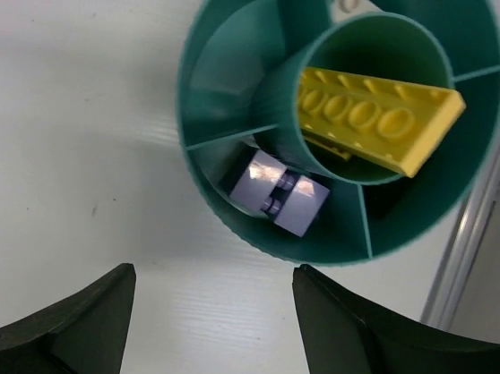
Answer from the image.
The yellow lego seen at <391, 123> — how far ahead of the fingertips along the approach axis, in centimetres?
3.3 centimetres
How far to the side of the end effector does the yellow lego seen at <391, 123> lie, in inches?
Right: 2.7 inches
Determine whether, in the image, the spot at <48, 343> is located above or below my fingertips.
Below
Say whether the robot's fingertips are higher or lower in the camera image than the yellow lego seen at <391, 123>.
Lower
